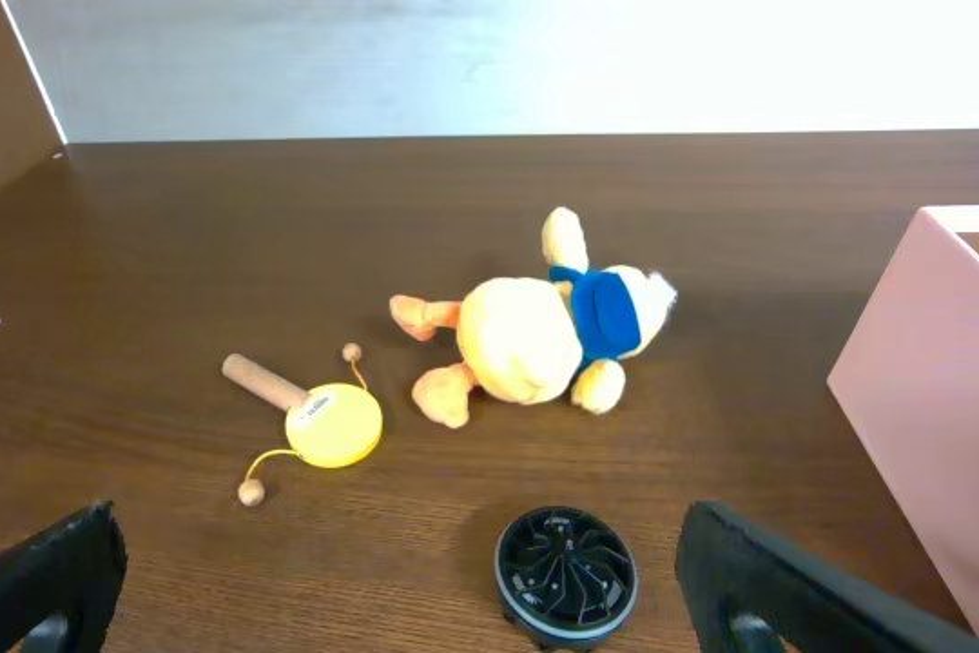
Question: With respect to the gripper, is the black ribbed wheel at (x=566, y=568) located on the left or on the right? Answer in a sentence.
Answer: The side of the gripper that the black ribbed wheel at (x=566, y=568) is on is the right.

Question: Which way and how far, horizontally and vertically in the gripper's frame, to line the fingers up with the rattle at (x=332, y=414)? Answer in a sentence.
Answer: Aligning the claw with the rattle at (x=332, y=414) in the gripper's own frame takes 3.8 cm left and 10.4 cm down.

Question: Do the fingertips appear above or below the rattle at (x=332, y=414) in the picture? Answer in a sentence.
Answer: The fingertips appear below the rattle at (x=332, y=414) in the picture.

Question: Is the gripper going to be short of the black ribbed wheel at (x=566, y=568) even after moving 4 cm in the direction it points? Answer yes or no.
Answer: yes

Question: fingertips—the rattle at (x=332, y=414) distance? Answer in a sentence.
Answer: Measured from the fingertips, the rattle at (x=332, y=414) is 21.6 cm away.

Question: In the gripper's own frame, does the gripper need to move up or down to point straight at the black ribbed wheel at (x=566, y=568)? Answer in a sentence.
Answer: To aim directly at the black ribbed wheel at (x=566, y=568), the end effector must shift, in its own frame, down.

